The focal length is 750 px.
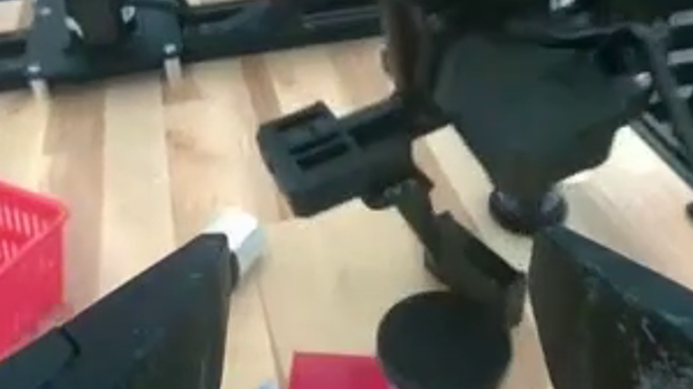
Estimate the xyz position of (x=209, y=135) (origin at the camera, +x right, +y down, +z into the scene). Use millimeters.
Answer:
(-99, -43, 536)

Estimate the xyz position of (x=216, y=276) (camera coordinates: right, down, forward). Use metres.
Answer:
(-0.016, 0.010, 0.093)

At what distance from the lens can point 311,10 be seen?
2.127ft

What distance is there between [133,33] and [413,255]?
0.32 meters

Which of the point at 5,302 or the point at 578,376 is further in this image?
the point at 5,302

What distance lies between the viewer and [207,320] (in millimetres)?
90

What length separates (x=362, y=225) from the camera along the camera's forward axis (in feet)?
1.50

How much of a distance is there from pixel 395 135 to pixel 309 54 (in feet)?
1.06

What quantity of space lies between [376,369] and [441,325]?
0.313ft

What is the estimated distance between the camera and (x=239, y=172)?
50.0 cm

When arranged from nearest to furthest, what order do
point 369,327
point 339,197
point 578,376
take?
point 578,376
point 339,197
point 369,327

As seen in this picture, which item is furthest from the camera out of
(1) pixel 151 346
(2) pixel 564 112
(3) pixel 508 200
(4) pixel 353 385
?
(3) pixel 508 200

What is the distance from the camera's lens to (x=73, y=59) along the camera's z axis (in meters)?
0.59

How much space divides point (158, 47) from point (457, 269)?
0.33m

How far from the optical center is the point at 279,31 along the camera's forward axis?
0.63 meters

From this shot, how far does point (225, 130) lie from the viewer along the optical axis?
0.54m

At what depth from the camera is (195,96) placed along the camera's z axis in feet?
1.90

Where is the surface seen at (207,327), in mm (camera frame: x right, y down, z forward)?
(-17, 16, 90)

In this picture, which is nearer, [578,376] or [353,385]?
[578,376]

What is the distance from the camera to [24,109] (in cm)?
57.2

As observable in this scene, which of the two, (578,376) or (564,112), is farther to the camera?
(564,112)

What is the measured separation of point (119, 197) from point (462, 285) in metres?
0.23

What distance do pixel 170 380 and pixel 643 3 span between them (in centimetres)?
18.1
